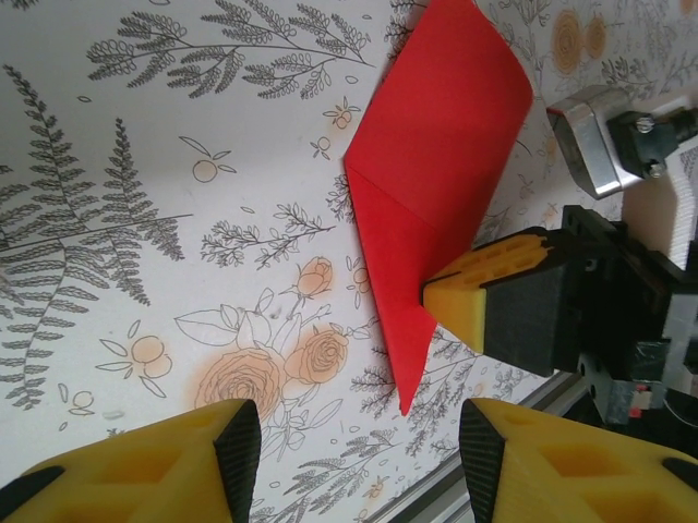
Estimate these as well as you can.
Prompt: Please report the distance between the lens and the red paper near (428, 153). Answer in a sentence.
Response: I'd say 21.0 cm.

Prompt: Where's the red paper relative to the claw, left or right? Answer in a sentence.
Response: The answer is right.

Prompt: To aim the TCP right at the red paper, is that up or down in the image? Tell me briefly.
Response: Looks like up.

